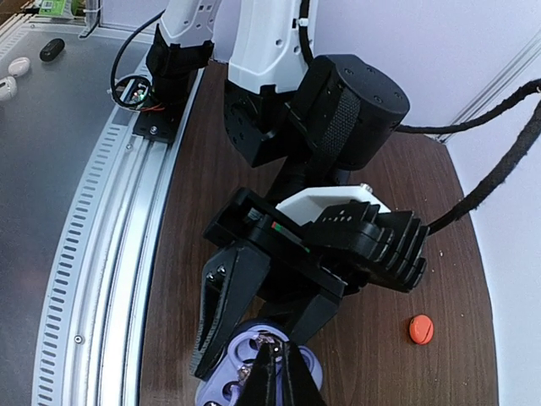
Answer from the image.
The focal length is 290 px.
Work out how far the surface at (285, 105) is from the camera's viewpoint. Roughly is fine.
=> It's 22 centimeters away.
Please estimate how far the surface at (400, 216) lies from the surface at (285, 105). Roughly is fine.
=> Roughly 15 centimeters.
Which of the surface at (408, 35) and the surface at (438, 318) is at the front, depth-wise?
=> Should be the surface at (438, 318).
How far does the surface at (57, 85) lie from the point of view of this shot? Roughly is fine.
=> Estimated at 38 centimeters.
